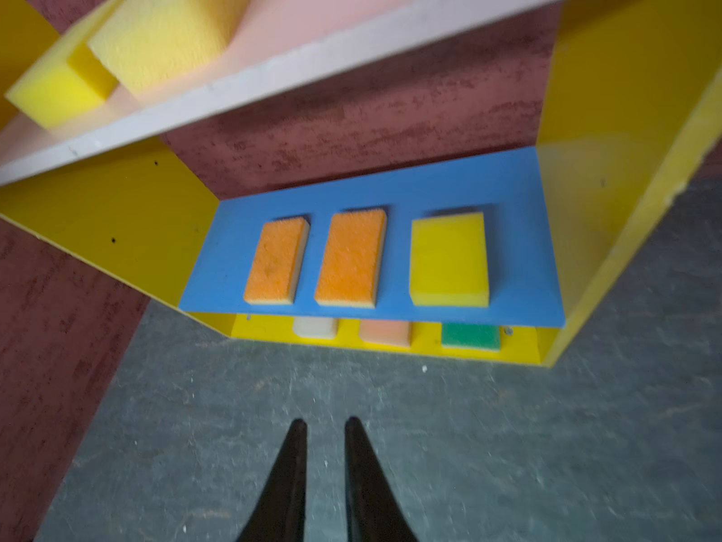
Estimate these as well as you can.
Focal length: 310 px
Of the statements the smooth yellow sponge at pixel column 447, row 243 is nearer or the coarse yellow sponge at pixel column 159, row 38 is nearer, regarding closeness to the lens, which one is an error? the smooth yellow sponge is nearer
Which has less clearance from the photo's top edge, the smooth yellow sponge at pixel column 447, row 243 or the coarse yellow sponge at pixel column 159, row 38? the coarse yellow sponge
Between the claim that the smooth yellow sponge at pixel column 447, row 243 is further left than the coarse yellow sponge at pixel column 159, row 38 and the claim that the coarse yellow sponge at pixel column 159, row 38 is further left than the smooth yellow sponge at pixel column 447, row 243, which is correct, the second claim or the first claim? the second claim
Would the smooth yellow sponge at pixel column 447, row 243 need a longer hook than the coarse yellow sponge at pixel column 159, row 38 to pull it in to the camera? yes
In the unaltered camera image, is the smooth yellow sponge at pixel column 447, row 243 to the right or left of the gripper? right
